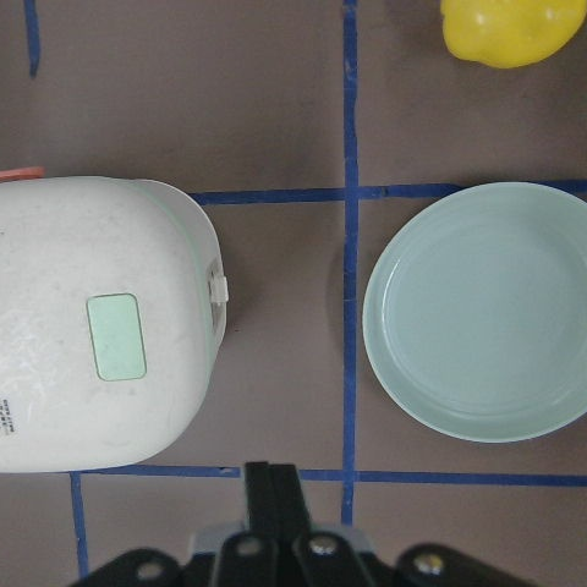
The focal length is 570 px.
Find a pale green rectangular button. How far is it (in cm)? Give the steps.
Location: (115, 321)
Endpoints: (110, 295), (123, 379)
Size in the image = sqrt((123 - 110)**2 + (379 - 295)**2) = 85 px
Actual size ~ 4.4 cm
Depth = focal length * actual size / size in the image = 570 * 4.4 / 85 = 29.5 cm
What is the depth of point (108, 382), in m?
0.294
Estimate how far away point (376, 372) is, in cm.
44.2
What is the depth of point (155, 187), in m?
0.384
